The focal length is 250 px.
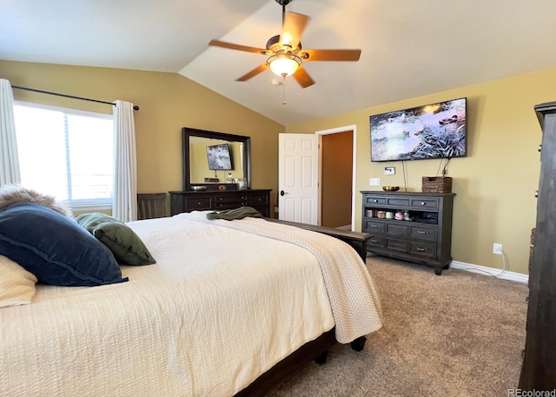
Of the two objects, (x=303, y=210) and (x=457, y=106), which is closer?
(x=457, y=106)

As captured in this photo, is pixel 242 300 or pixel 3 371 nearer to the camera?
pixel 3 371

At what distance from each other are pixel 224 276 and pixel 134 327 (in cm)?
37

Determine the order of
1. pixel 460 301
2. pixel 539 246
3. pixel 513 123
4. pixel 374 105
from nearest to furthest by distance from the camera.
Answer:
pixel 539 246 < pixel 460 301 < pixel 513 123 < pixel 374 105

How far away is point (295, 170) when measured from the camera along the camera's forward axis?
15.5 ft

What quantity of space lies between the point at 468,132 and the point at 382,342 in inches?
114

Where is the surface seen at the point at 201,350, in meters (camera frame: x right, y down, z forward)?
(-0.28, 0.56, 0.92)

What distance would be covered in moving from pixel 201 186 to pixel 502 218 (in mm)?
4262

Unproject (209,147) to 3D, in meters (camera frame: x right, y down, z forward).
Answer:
(-1.20, -0.91, 4.38)

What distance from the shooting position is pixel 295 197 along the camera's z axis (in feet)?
15.6

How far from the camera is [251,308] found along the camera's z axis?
1071 millimetres

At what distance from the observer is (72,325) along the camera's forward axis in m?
0.73

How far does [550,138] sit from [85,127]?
433 centimetres

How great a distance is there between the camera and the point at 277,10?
2.46 meters

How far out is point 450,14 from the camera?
2.22 m

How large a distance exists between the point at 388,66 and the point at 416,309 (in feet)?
9.06

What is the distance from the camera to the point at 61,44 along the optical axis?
8.58ft

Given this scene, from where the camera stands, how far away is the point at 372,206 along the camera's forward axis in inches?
145

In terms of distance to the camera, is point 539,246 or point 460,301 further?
point 460,301

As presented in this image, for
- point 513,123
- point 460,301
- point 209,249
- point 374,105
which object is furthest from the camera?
point 374,105

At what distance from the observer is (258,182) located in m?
5.09

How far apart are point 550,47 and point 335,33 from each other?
208 centimetres

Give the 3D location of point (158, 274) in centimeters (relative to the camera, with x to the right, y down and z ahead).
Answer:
(-51, 33, 107)
